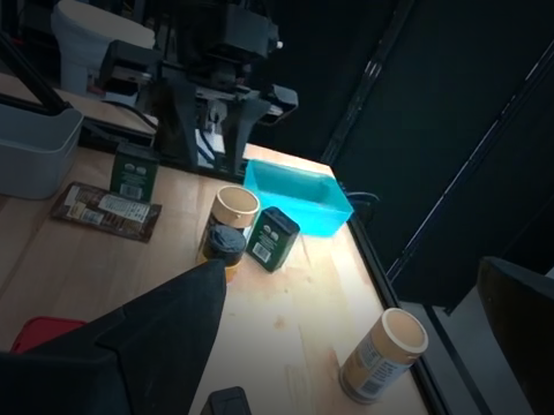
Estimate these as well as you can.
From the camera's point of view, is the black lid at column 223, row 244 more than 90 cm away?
No
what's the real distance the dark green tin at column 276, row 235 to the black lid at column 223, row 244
Around 14 cm
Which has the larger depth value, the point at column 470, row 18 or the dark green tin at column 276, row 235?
The point at column 470, row 18
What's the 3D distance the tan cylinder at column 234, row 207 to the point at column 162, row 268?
Around 12 cm
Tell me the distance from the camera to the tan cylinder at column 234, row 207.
Around 49 cm
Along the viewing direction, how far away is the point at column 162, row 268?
Around 50 cm
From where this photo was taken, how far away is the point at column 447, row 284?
Around 185 cm
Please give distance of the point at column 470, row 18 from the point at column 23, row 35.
Around 246 cm
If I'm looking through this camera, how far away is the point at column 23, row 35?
Around 234 cm
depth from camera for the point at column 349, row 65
Around 127 cm
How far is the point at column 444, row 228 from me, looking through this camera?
Around 164 cm
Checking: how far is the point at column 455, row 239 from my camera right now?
Around 167 cm
